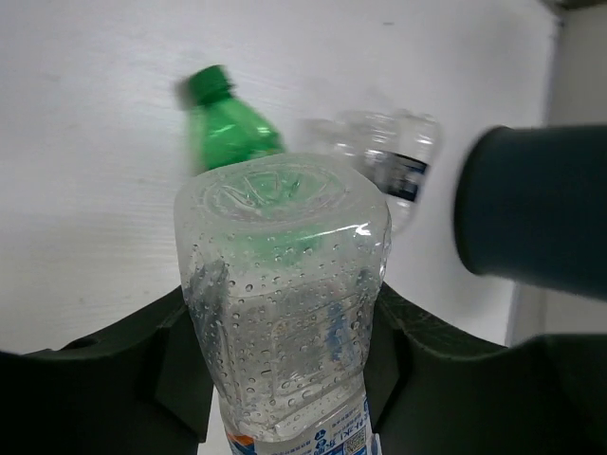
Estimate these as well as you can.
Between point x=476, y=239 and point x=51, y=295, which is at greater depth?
point x=476, y=239
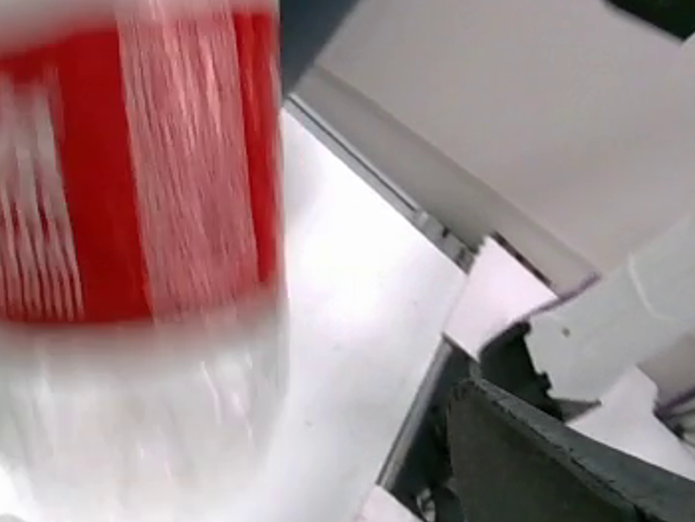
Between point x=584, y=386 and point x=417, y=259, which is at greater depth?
point x=417, y=259
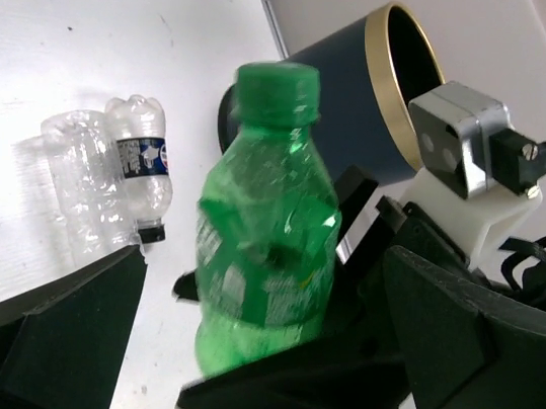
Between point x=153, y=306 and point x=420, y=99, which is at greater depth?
point x=153, y=306
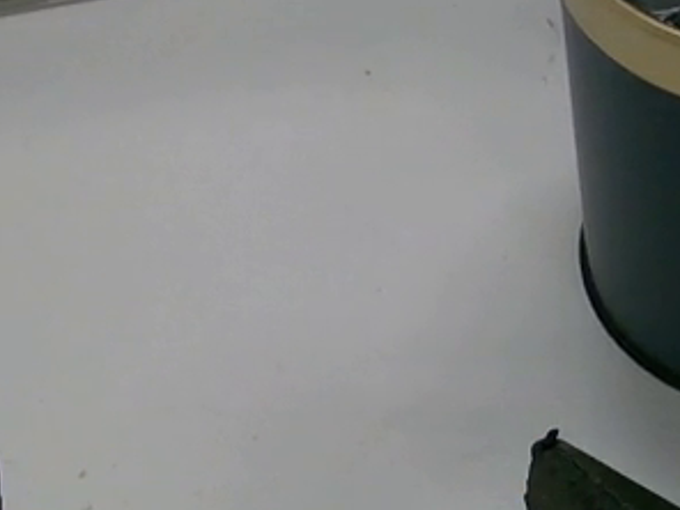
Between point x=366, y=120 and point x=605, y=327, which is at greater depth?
point x=366, y=120
